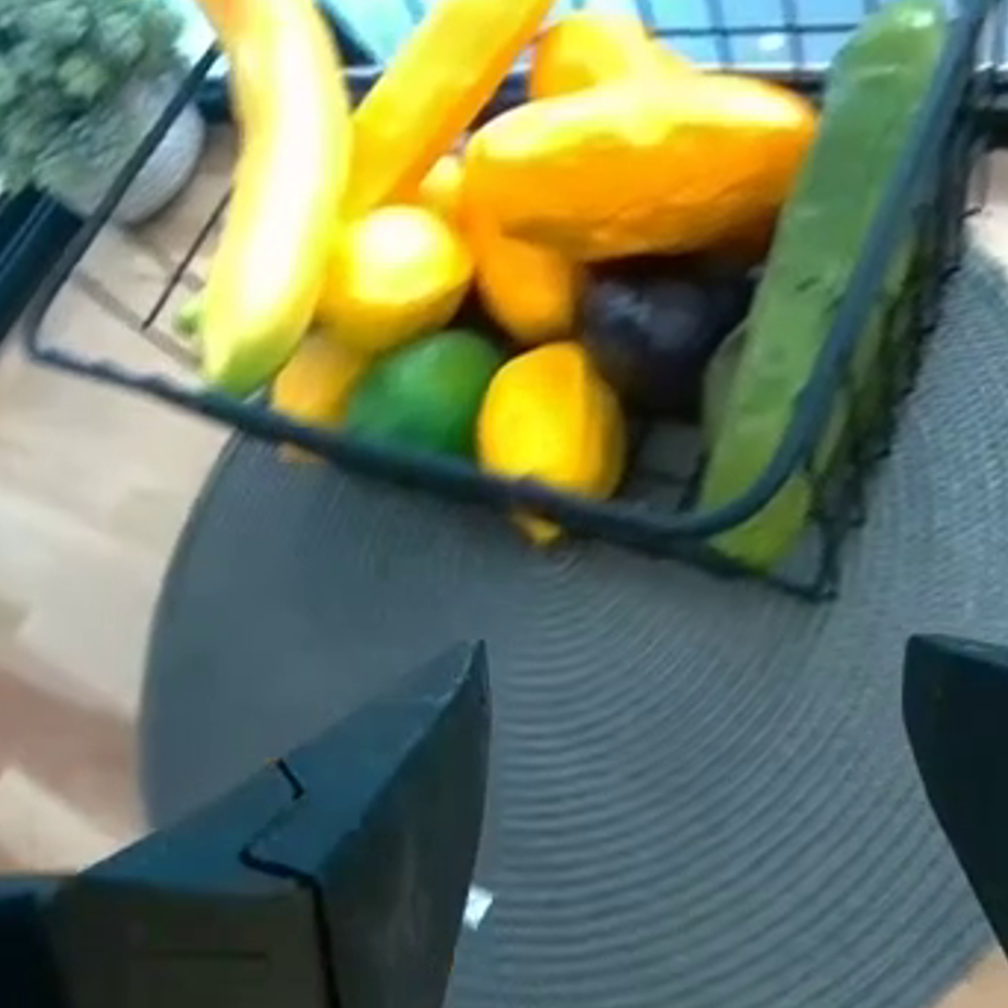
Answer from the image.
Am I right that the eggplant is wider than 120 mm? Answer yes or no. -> no
